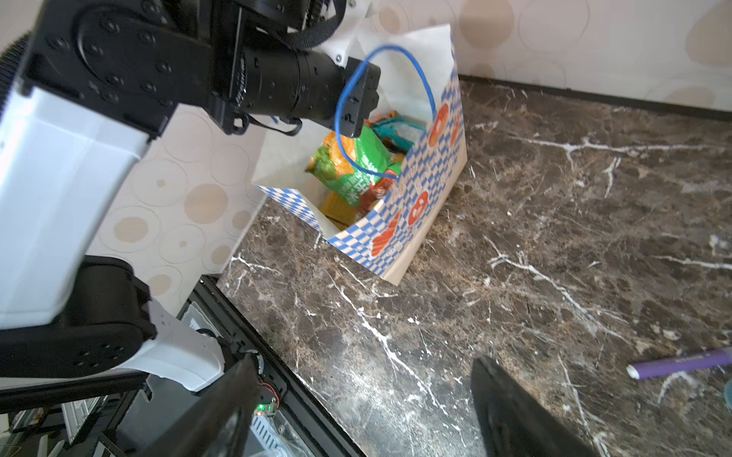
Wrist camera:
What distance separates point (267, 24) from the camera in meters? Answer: 0.173 m
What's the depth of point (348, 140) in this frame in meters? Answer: 0.335 m
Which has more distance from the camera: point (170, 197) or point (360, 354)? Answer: point (170, 197)
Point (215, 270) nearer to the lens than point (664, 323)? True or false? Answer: false
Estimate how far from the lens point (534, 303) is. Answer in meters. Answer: 0.403 m
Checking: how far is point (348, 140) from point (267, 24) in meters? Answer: 0.170 m
